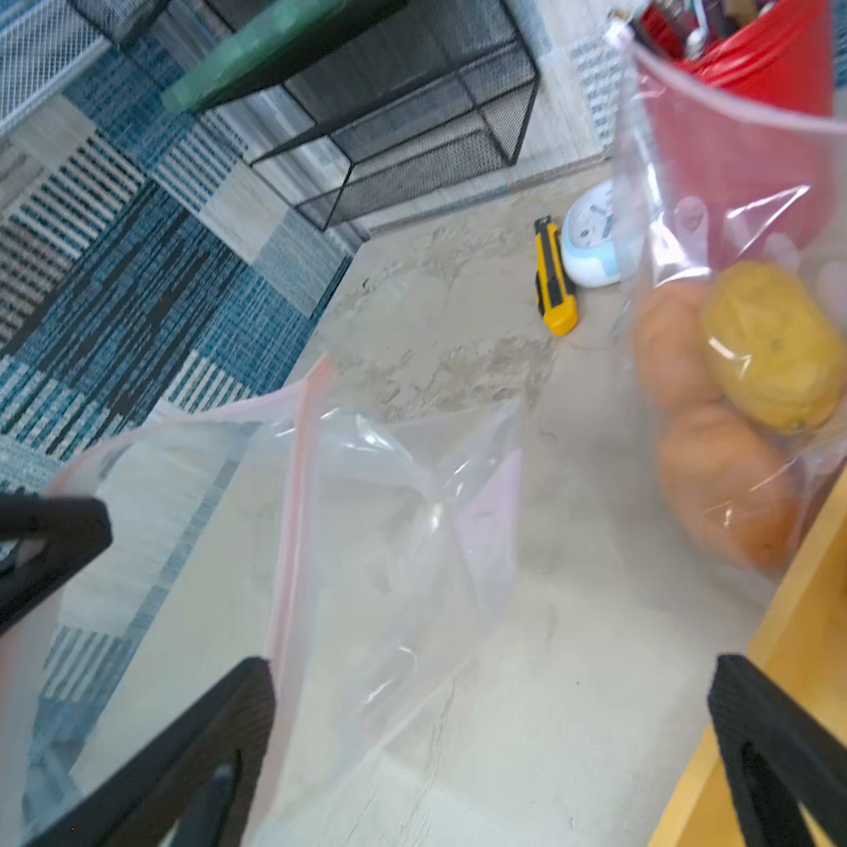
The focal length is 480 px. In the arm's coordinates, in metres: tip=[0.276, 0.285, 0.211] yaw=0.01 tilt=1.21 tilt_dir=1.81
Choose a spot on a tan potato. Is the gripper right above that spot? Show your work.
Tan potato: at (728, 483)
Going straight down, the gripper lands at: (703, 777)
Gap right in the image ≈ 0.050 m
Gap up in the image ≈ 0.103 m
Image right, in the arm's axes = (cos(yaw), sin(yaw)) = (cos(0.01), sin(0.01)) = (1.000, 0.010)
Image up, in the arm's axes = (-sin(yaw), cos(yaw)) = (-0.010, 1.000)
Move = gap right × image right + gap up × image up = 0.050 × (1.000, 0.010) + 0.103 × (-0.010, 1.000) = (0.049, 0.103) m
Target = tip + move = (0.276, 0.285) + (0.049, 0.103) = (0.325, 0.388) m
Distance to move = √(0.049² + 0.103²) = 0.114 m
Lined up (within 0.02 m)? 0.114 ≥ 0.02, so no
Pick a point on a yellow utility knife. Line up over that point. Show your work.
Yellow utility knife: at (553, 289)
Going straight down, the gripper lands at: (703, 777)
Gap right in the image ≈ -0.039 m
Gap up in the image ≈ 0.343 m
Image right, in the arm's axes = (cos(yaw), sin(yaw)) = (cos(0.01), sin(0.01)) = (1.000, 0.010)
Image up, in the arm's axes = (-sin(yaw), cos(yaw)) = (-0.010, 1.000)
Move = gap right × image right + gap up × image up = -0.039 × (1.000, 0.010) + 0.343 × (-0.010, 1.000) = (-0.042, 0.343) m
Target = tip + move = (0.276, 0.285) + (-0.042, 0.343) = (0.234, 0.628) m
Distance to move = √((-0.042)² + 0.343²) = 0.346 m
Lined up to begin with (within 0.02 m)? 0.346 ≥ 0.02, so no
